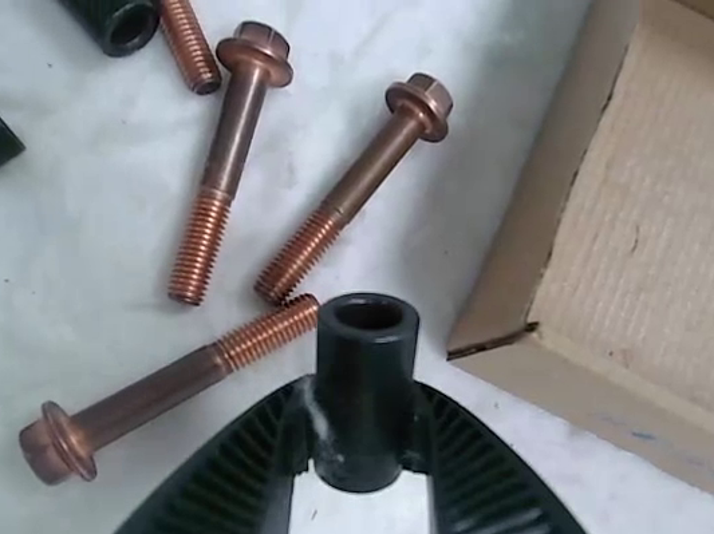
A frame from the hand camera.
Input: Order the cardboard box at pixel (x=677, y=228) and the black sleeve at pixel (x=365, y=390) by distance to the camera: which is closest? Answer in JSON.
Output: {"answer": "black sleeve"}
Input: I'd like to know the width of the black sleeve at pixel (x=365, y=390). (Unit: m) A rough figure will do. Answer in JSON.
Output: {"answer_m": 0.02}
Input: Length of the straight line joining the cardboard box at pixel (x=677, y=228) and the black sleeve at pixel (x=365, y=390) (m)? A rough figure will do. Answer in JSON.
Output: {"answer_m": 0.15}
